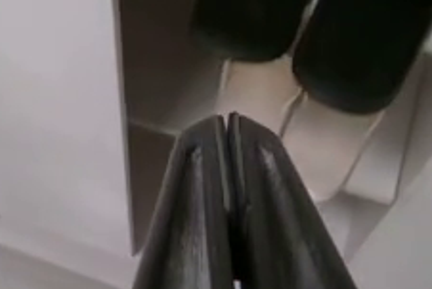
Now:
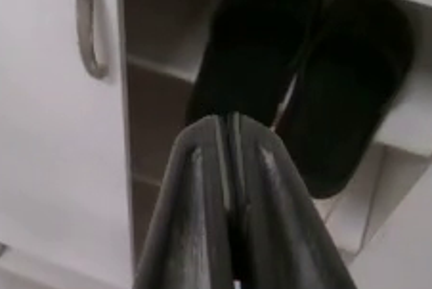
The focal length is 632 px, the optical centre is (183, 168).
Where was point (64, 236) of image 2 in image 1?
[52, 196]
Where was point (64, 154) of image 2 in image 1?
[46, 84]
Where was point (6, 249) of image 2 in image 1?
out of view
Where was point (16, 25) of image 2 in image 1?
out of view
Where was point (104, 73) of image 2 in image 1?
out of view
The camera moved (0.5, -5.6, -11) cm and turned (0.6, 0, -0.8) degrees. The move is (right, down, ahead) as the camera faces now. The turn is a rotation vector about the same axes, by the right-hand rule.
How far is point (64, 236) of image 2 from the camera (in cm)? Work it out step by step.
Match in image 1: (52, 196)
Lens distortion: small
With the camera's turn undone = (52, 196) rotated by (-0.6, 0, 0.8) degrees = (52, 201)
Disparity in y = 201 − 236 = -35 px
Pixels from centre = 201 − 168 = 33 px
Depth = (focal length × move down − pixels from centre × move ahead) ÷ disparity = (632 × (-5.6) − 33 × (-11)) ÷ (-35) = (-3539.2 − (-363)) ÷ (-35) = -3176.2 ÷ (-35) = 90.7 cm
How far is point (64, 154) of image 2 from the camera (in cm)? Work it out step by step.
Match in image 1: (46, 84)
Lens distortion: small
With the camera's turn undone = (46, 84) rotated by (-0.6, 0, 0.8) degrees = (47, 89)
Disparity in y = 89 − 154 = -65 px
Pixels from centre = 89 − 168 = -79 px
Depth = (focal length × move down − pixels from centre × move ahead) ÷ disparity = (632 × (-5.6) − (-79) × (-11)) ÷ (-65) = (-3539.2 − 869) ÷ (-65) = -4408.2 ÷ (-65) = 67.8 cm
